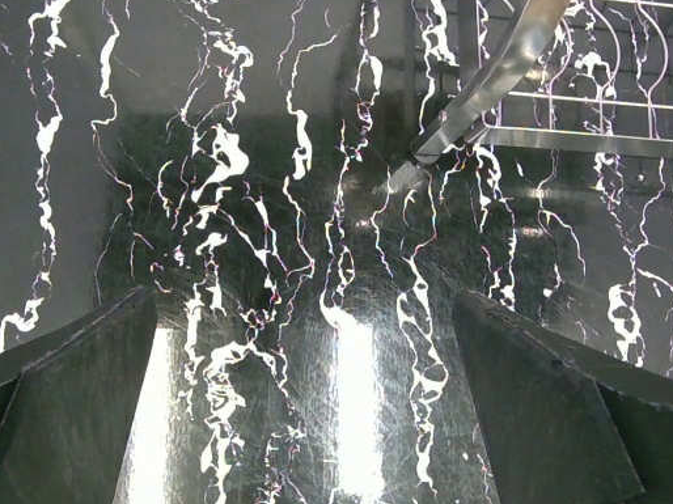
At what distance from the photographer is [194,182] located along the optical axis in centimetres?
35.4

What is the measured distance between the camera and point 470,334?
13.9 cm

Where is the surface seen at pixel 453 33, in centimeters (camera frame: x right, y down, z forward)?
(9.3, -17.3, 40.3)

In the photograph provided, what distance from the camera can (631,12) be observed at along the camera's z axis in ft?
1.418

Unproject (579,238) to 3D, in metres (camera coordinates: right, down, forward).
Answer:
(0.185, -0.010, 0.396)

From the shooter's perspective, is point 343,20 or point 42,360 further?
point 343,20

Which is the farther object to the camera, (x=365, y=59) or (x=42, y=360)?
(x=365, y=59)

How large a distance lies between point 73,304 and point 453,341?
26.2 cm

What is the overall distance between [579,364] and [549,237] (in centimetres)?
32.4

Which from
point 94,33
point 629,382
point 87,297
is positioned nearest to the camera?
point 629,382

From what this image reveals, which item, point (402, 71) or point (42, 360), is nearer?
point (42, 360)

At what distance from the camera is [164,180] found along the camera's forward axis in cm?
35.1

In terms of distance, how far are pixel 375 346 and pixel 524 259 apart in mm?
131

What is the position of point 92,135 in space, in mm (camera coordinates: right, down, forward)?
(-171, -82, 347)

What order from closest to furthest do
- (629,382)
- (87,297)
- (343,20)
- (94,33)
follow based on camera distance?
1. (629,382)
2. (87,297)
3. (94,33)
4. (343,20)

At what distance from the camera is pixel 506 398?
0.378 ft

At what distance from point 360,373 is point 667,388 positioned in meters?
0.284

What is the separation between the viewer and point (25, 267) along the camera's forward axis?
328 mm

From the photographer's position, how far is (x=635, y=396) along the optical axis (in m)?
0.075

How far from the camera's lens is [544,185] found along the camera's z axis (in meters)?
0.397

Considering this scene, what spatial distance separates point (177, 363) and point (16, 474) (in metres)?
0.268

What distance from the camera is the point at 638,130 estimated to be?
418 millimetres

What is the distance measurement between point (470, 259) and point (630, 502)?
1.029ft
